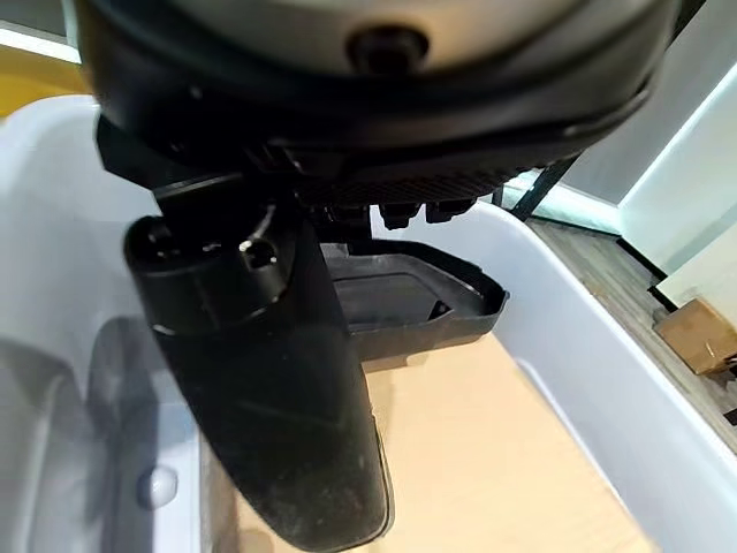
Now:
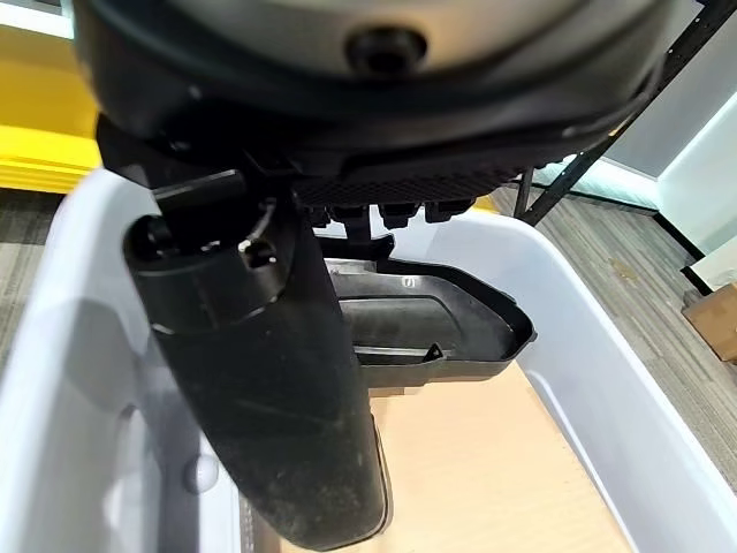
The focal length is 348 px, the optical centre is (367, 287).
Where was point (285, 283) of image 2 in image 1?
on the gripper
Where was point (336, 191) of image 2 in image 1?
on the gripper
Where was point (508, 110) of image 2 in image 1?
on the gripper
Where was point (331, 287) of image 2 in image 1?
on the gripper
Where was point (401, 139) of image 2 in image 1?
on the gripper
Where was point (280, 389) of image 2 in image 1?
on the gripper
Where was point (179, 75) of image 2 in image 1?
on the gripper
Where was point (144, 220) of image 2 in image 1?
on the gripper
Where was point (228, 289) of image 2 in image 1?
on the gripper
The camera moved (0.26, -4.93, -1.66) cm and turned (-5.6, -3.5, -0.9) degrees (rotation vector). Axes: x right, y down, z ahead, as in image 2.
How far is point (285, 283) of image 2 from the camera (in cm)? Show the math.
In image 1: it moves with the camera, so can't triangulate
Estimated depth ≈ 6.3 cm
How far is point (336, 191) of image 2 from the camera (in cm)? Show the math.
In image 1: it moves with the camera, so can't triangulate
Estimated depth ≈ 6.4 cm
